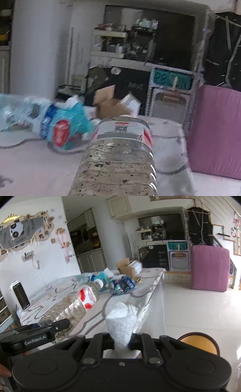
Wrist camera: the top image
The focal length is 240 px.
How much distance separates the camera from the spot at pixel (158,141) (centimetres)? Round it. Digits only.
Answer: 53
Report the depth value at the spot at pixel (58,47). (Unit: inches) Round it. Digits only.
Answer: 97
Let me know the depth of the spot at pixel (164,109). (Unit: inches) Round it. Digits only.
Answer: 84
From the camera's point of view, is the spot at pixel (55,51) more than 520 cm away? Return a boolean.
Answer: False
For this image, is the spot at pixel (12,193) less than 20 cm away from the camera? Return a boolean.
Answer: False
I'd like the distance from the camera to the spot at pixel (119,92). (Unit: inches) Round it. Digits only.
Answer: 90
